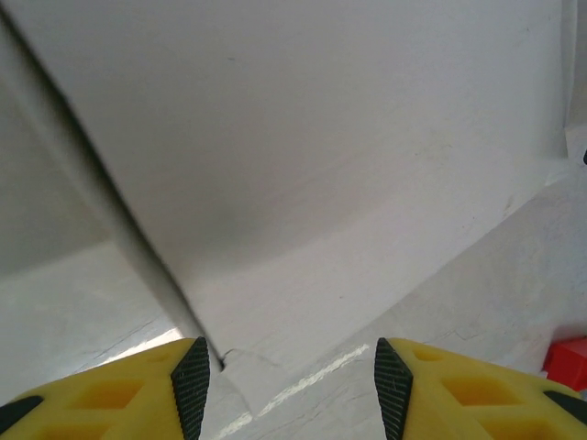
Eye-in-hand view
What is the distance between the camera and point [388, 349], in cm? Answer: 8.1 cm
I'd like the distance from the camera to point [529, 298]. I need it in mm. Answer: 260 mm
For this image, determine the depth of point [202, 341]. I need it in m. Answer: 0.087 m
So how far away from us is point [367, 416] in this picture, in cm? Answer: 20.4 cm
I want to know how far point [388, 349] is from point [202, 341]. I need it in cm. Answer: 4.4 cm
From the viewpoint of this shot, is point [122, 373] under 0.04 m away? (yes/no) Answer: No
